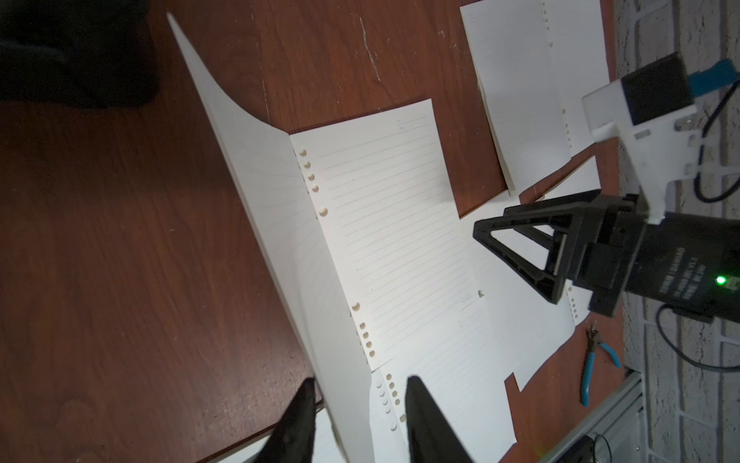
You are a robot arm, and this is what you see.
> How deep is the page @ x=371, y=161 relative to the fingertips, in the gripper's pointing direction? No need to be exact. Write numbers in words.
eighteen centimetres
> Based on the wrist camera, what up or down move of the end effector aligns it with the page @ x=371, y=161? No need to be exact. Write numbers in words.
up: four centimetres
